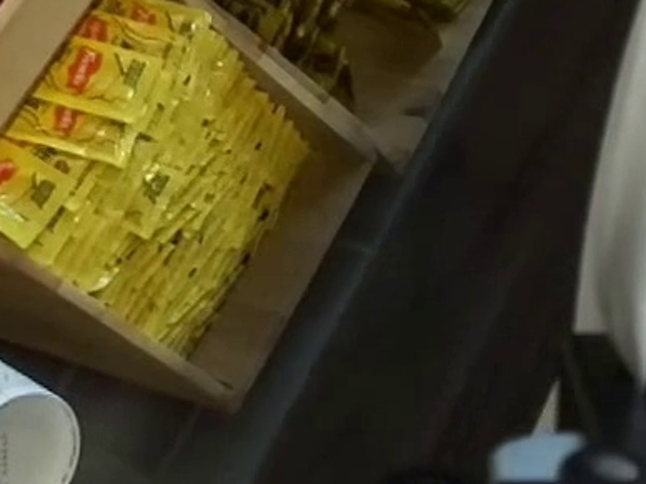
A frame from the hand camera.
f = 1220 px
(1) What's the camera depth reading for pixel x=44, y=80 (millimeters)?
Solution: 582 millimetres
(2) Does pixel x=27, y=163 appear closer to the camera than pixel x=621, y=233 in this picture? (yes/no)
Solution: no
(3) For this image, determine the depth of pixel x=357, y=223. Measure in millimeters.
Solution: 676 millimetres
(4) What's the distance between pixel x=288, y=97 and pixel x=122, y=323 (millimeters)?
Solution: 149 millimetres
(5) Is pixel x=122, y=323 less than 300 millimetres from the camera? (yes/no)
Solution: no
(6) Pixel x=288, y=97 and pixel x=521, y=147: which one is nearer to the camera?
Solution: pixel x=521, y=147
(7) How much distance lies between pixel x=621, y=233 and pixel x=44, y=80, point to point (millimeters)?
Solution: 465 millimetres
